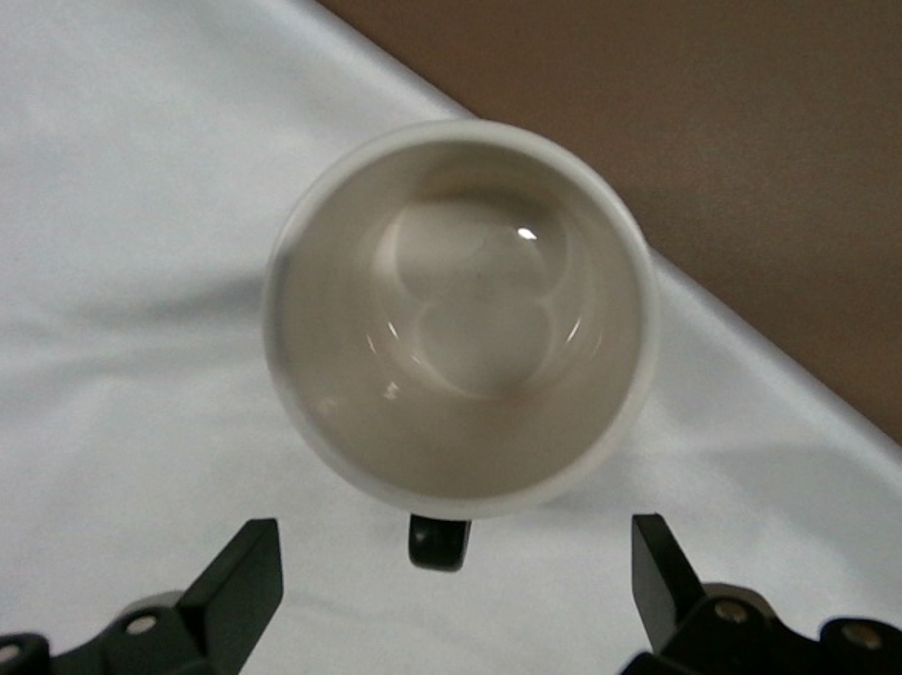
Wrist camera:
To decrease the distance from the black handle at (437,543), which vertical direction in the image should the gripper take?
1. down
2. up
1
Choose right or left: where is the cup relative to the cloth at (179,90) in the photo?
1. left
2. right
2
Which way along the left-right axis of the frame is the hand from the black handle?
1. left
2. right
2
In this image, which way should the gripper move vertically to get farther from the cup? Choose up or down.
1. down
2. up
1
Picture-wise, does getting the black handle to the cloth at (179,90) require moving it down or up?
1. down
2. up
2
Does forward motion of 4 cm put the gripper's fingertips on the near side of the point level with the black handle?
1. No
2. Yes
2
